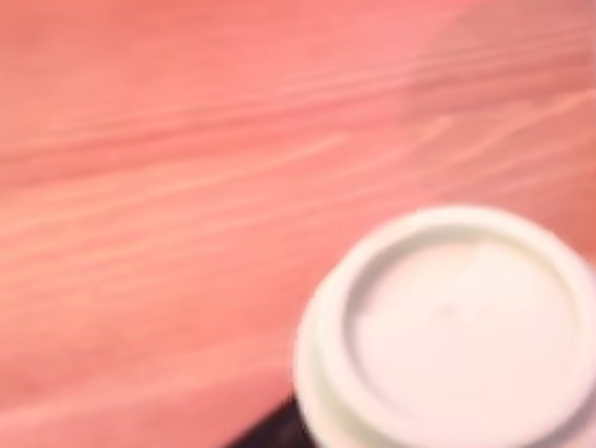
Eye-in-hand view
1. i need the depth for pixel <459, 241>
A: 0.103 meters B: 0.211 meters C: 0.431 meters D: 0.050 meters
A
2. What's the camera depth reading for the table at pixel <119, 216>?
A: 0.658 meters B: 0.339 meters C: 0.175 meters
C
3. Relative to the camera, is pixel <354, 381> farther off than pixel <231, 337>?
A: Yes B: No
B
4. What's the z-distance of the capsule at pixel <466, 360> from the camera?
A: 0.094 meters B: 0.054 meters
A
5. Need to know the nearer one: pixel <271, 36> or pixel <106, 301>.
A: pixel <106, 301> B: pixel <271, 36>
A
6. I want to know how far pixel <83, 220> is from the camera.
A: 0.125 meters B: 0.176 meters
B
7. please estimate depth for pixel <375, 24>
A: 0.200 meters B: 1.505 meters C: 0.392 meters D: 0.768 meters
A
